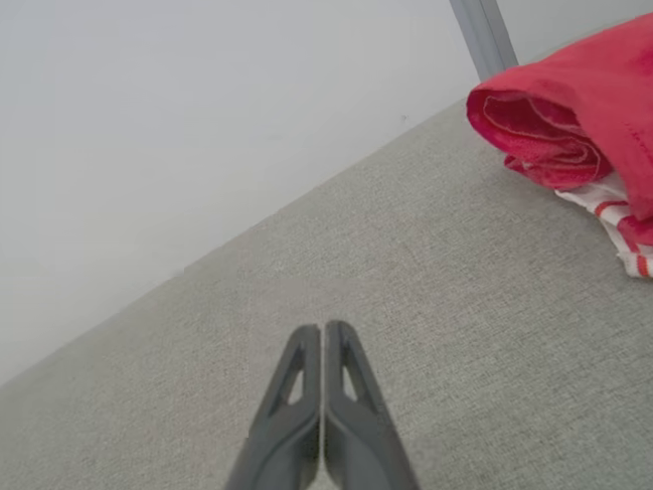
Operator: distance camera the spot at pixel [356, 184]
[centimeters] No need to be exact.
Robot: 41 centimeters.
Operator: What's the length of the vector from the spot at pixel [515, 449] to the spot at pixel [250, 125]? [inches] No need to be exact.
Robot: 20 inches.
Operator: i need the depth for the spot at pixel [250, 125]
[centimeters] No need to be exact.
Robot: 61 centimeters.
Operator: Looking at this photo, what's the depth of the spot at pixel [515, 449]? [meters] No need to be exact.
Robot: 0.18 meters.
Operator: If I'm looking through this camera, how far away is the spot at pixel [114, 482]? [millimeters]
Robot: 282 millimeters.
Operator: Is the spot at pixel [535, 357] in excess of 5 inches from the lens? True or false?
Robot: True.
